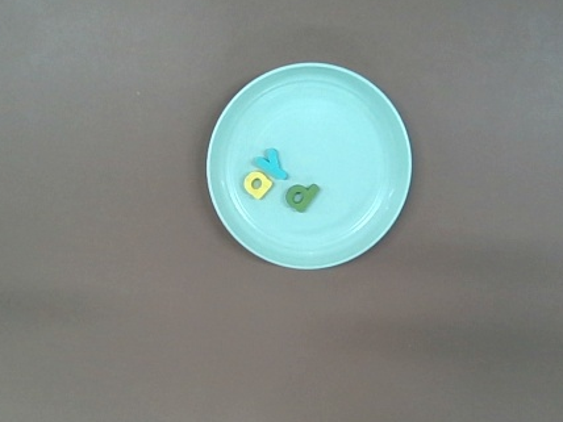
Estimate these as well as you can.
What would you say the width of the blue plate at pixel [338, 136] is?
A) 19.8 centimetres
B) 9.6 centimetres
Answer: A)
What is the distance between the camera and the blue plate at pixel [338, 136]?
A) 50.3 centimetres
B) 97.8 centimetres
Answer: A)
